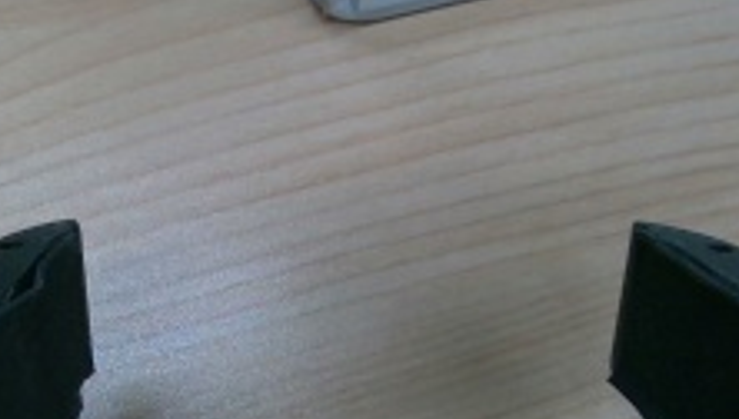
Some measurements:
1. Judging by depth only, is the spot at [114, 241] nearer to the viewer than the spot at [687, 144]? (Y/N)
Y
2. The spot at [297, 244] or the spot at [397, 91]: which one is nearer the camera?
The spot at [297, 244]
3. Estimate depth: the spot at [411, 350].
120 mm
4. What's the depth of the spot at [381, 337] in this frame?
120 mm
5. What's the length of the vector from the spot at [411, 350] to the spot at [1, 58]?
100 mm
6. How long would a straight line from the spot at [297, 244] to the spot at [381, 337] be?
22 mm
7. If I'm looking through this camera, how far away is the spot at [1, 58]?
140 mm
